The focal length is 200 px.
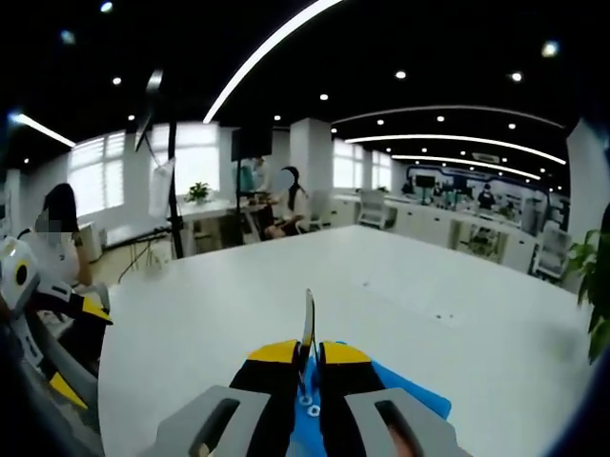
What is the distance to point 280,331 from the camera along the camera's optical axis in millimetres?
318

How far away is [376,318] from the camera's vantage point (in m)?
0.350

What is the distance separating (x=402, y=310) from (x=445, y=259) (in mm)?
426

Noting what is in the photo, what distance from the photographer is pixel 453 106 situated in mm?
2176

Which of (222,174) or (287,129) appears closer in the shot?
(222,174)

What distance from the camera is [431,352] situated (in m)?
0.245

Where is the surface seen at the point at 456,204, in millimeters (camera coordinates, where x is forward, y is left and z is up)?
(3989, -3717, 1006)

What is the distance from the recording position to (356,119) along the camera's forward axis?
398.8 cm

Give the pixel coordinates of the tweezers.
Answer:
[307, 328]

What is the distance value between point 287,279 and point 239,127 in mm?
4863

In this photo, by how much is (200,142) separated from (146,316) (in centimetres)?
461.2

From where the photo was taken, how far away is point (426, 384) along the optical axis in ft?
0.625

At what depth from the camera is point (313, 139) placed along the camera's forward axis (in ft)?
13.094

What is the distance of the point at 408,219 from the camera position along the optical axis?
8.107ft

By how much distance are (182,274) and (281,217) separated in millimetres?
1988

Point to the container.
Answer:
(410, 390)

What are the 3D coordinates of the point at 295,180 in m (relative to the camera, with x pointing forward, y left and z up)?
(2.132, 0.127, 0.700)

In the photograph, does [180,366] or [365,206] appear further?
[365,206]
